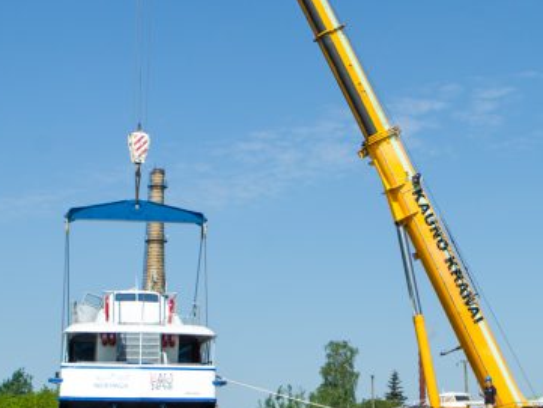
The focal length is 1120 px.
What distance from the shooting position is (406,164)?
27.8 meters

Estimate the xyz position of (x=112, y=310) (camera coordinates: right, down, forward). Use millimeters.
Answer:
(-3632, 2444, 26097)

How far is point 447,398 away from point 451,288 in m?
3.21

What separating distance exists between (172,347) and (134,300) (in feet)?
4.61

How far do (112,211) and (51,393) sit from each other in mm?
55216

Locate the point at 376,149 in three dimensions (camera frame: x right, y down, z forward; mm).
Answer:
(2671, -1361, 28147)

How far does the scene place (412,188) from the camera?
1082 inches

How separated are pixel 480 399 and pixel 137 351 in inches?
335

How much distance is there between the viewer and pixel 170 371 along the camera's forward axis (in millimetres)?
25622

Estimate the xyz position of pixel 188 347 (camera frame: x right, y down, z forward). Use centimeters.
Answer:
(-190, 332, 2636)

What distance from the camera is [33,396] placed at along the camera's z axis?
73694 millimetres

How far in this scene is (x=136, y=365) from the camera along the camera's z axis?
25.6 m

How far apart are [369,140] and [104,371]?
8653mm

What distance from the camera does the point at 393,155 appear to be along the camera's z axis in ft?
91.3

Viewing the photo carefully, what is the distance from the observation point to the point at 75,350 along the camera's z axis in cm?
2594

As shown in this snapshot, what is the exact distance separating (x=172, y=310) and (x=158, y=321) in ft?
1.67

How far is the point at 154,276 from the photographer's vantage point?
70.8 m

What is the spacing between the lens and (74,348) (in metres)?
25.9
